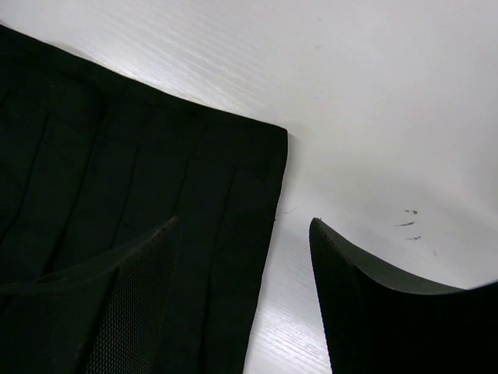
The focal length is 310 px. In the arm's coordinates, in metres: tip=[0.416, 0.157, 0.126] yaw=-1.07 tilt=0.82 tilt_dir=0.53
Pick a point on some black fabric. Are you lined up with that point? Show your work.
Black fabric: pixel (107, 156)
Going straight down, the gripper lands at: (254, 201)
Gap right in the image ≈ -0.124 m
Gap up in the image ≈ 0.038 m
Image right, in the arm's axes = (cos(yaw), sin(yaw)) = (cos(-1.07), sin(-1.07)) = (0.480, -0.877)
Image up, in the arm's axes = (-sin(yaw), cos(yaw)) = (0.877, 0.480)
Move = gap right · image right + gap up · image up = -0.124 · (0.480, -0.877) + 0.038 · (0.877, 0.480) = (-0.026, 0.127) m
Target = tip + move = (0.416, 0.157) + (-0.026, 0.127) = (0.390, 0.284) m
Length of the move = √((-0.026)² + 0.127²) = 0.130 m
Lined up (within 0.02 m)? 0.130 ≥ 0.02, so no
